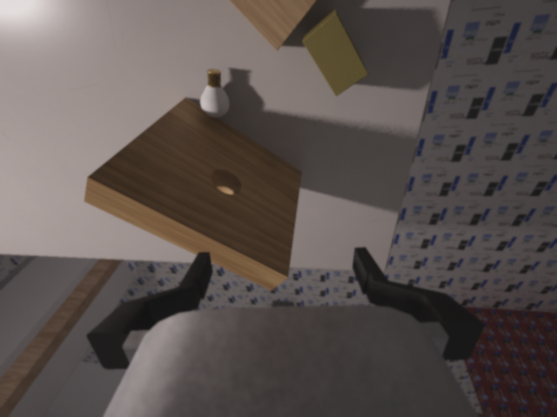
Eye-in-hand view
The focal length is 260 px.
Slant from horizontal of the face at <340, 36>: 0 degrees
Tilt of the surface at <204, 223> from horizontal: 90 degrees
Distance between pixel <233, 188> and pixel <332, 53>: 5 inches
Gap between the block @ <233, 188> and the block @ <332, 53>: 4 inches
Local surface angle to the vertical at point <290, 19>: 90 degrees
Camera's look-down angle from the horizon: 49 degrees
